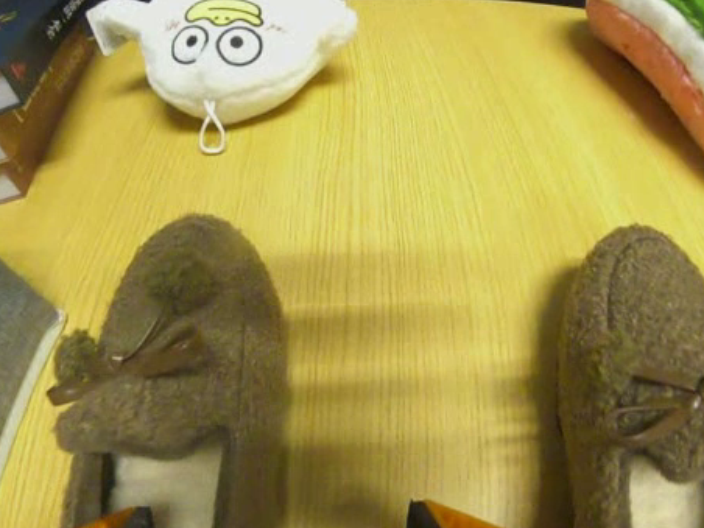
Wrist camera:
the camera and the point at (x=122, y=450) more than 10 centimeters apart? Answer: Yes
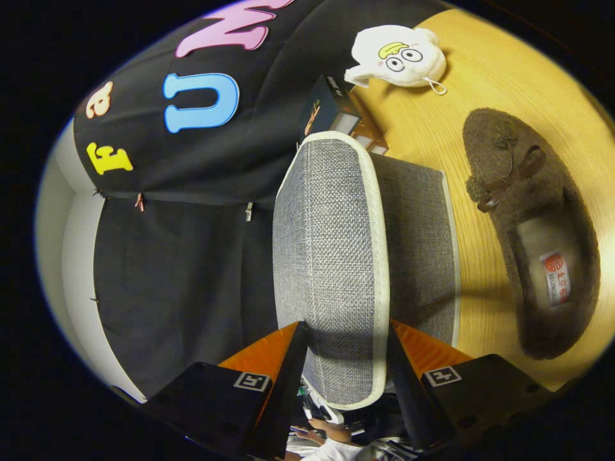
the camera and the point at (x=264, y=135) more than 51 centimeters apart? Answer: Yes
